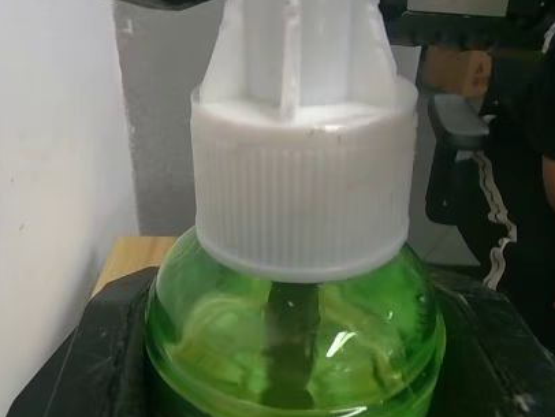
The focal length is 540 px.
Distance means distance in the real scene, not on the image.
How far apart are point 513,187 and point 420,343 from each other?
2.991 feet

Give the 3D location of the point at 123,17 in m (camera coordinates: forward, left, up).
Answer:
(0.692, 0.198, 0.245)

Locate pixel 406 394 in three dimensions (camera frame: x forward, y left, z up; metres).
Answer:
(0.066, -0.016, -0.023)

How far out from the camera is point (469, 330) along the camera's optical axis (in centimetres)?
6.9

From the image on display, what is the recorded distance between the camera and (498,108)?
0.900 meters

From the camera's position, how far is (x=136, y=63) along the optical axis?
0.725 metres

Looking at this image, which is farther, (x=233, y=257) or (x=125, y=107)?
(x=125, y=107)

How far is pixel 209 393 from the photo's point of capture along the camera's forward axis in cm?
6.3

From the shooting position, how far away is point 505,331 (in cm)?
6.9

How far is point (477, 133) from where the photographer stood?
924mm

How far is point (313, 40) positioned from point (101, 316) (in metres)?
0.043

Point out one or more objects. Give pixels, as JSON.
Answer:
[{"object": "green liquid bottle", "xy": [293, 387]}]

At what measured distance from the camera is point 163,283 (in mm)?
70

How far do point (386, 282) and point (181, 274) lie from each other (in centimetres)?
2.6

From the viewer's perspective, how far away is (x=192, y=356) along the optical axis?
0.064m

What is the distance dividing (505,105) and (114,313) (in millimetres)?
919

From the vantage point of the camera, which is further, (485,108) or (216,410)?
(485,108)

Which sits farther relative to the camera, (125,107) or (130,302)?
(125,107)
